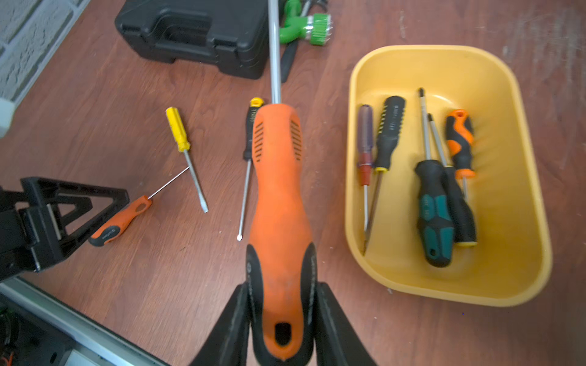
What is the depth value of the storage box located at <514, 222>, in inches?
7.7 in.
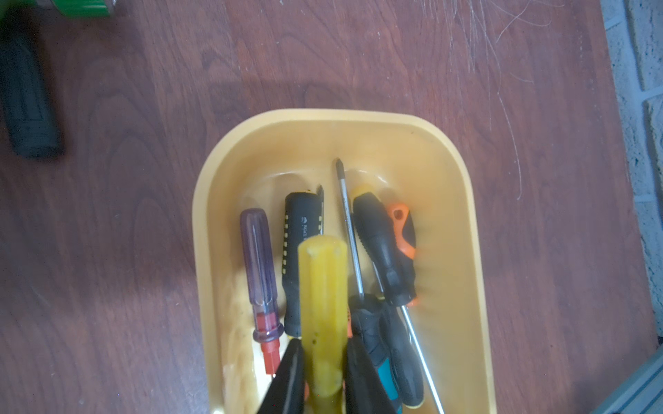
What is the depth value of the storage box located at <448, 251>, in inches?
6.8 in.
